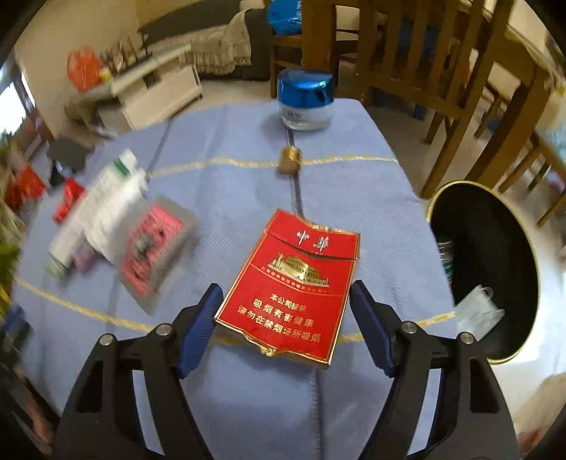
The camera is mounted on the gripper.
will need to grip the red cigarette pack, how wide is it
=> Around 56 mm across.
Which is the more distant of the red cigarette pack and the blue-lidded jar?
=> Probably the blue-lidded jar.
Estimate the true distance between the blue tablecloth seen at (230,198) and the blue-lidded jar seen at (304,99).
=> Around 123 mm.
